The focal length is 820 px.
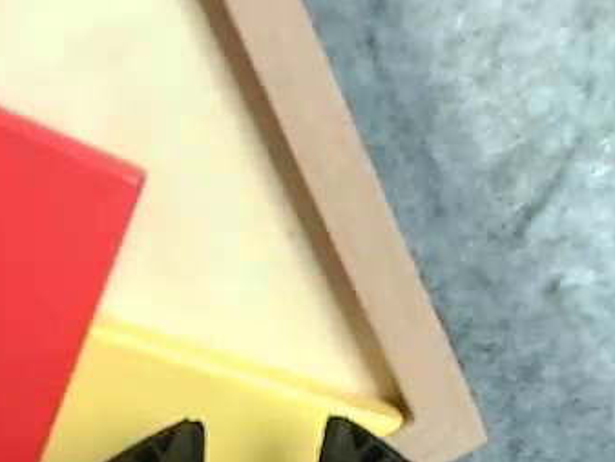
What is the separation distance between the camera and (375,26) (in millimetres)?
132

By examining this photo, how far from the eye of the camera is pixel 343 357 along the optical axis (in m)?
0.141

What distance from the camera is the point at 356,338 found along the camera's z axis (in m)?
0.140

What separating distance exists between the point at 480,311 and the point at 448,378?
0.014 metres

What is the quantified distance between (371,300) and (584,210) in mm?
40

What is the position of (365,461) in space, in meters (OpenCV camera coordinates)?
(0.008, 0.031, 0.111)

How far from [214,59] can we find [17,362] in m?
0.055

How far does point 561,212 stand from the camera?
142mm

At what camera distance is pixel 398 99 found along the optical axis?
135 mm

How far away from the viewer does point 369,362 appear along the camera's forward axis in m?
0.141

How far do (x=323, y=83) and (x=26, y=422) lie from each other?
69 mm

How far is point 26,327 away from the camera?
0.119 metres

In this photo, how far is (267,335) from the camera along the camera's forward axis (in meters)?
0.137

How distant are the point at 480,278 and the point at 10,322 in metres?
0.077

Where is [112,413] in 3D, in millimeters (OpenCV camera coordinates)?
(-32, 30, 130)

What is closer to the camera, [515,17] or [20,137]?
[20,137]

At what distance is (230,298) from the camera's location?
136 millimetres

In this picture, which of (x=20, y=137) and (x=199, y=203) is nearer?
(x=20, y=137)

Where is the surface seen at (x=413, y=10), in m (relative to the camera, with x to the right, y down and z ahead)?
(0.016, -0.034, 0.132)
